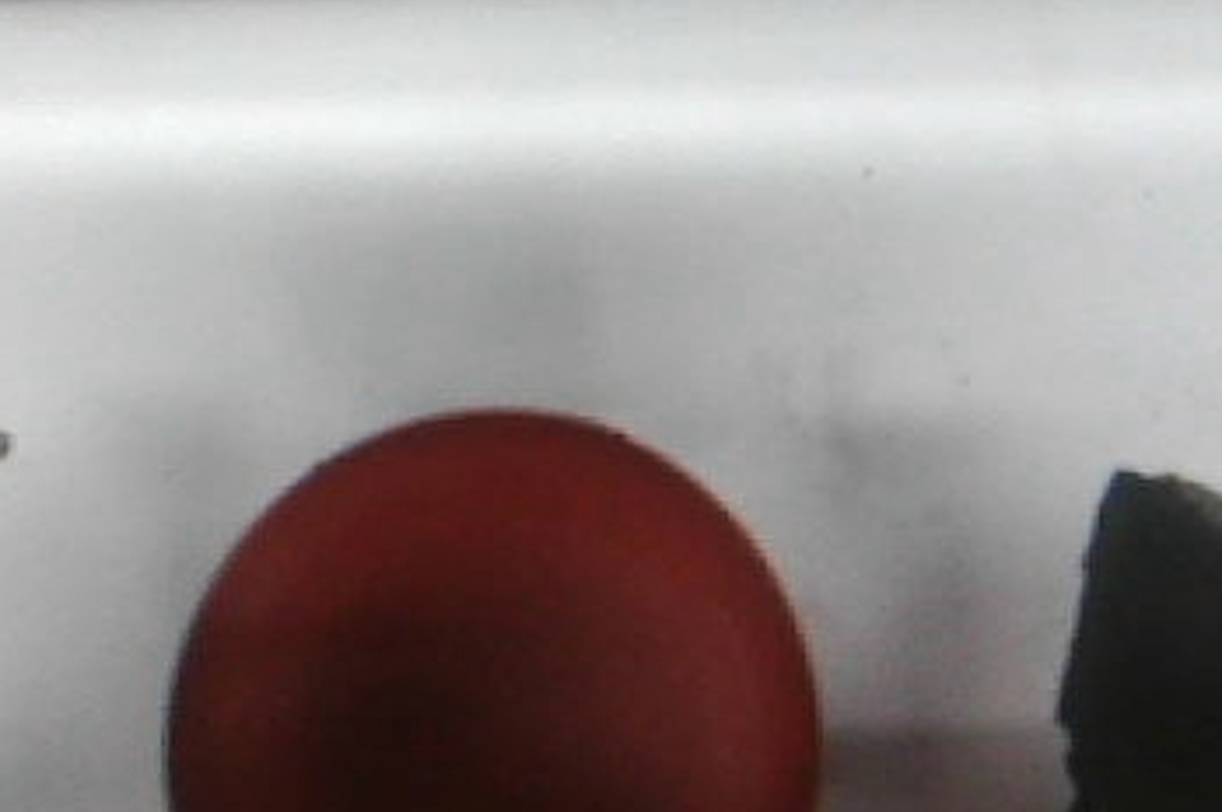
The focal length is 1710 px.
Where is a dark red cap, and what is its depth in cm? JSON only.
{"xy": [491, 743], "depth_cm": 11.0}
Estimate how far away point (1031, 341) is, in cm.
18.5
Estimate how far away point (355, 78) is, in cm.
19.1
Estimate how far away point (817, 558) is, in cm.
17.9
